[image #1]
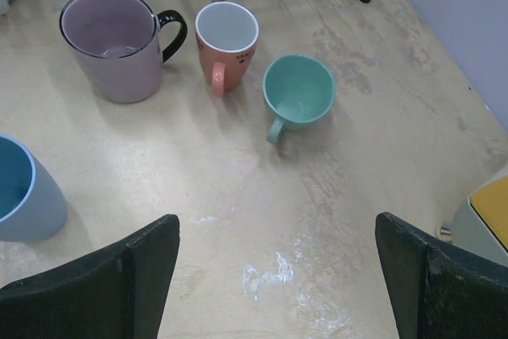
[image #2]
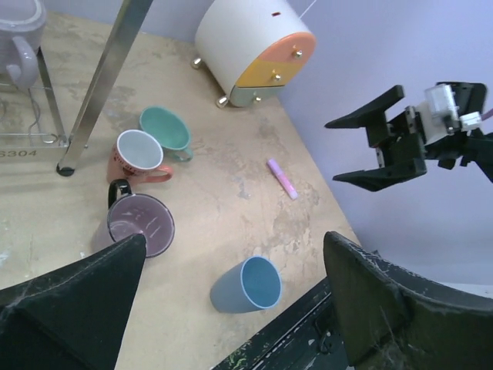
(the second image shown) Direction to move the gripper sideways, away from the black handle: right.
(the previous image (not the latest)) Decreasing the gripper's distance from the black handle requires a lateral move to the left.
